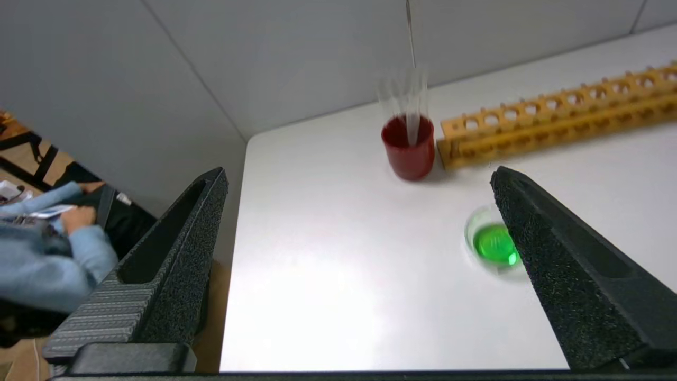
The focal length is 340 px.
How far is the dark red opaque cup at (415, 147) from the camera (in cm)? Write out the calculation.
Physical size ≈ 7.6 cm
Edges: (385, 149), (433, 147)
Apparent size = √((433 − 385)² + (149 − 147)²) = 48 px
Distance from the camera = focal length × physical size / apparent size = 340 × 7.6 / 48 = 53.8 cm
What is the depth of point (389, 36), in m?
0.613
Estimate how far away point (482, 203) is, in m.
0.531
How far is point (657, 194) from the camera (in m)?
0.464
